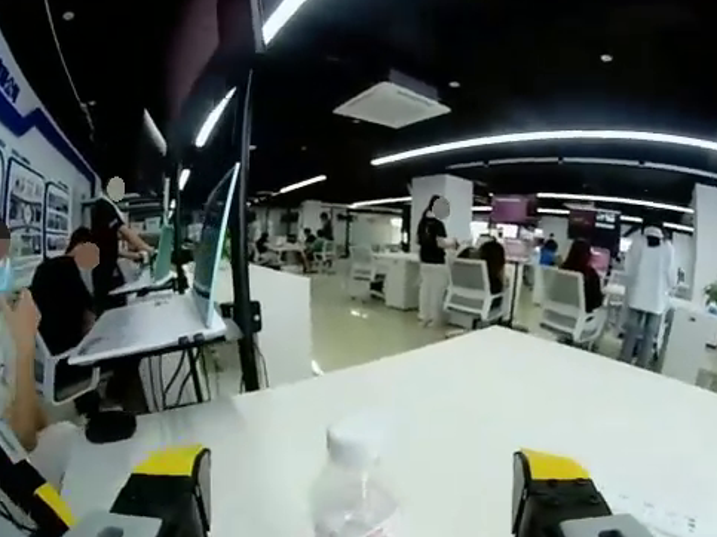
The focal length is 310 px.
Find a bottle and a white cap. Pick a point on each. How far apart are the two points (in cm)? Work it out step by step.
Bottle: pixel (352, 505), depth ≈ 16.5 cm
White cap: pixel (355, 436), depth ≈ 16.4 cm
Gap across the image ≈ 4.7 cm
Depth gap = 16.5 − 16.4 = 0.1 cm
Total distance = √(gap across the image² + depth gap²) = √(4.7² + 0.1²) = 4.7 cm
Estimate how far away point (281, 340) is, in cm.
204.8
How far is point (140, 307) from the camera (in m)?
0.581
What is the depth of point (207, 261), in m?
0.480
